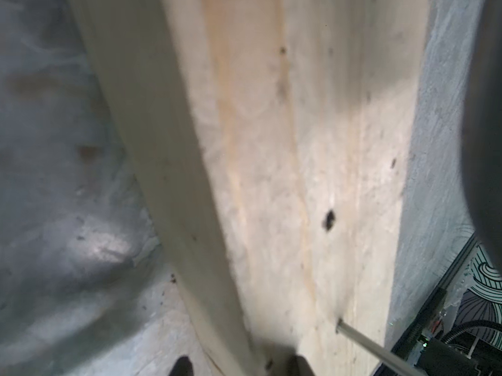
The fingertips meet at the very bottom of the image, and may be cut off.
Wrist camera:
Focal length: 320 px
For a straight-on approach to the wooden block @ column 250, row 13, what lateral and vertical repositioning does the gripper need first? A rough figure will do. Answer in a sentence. 0.00 m right and 0.09 m up should do it.
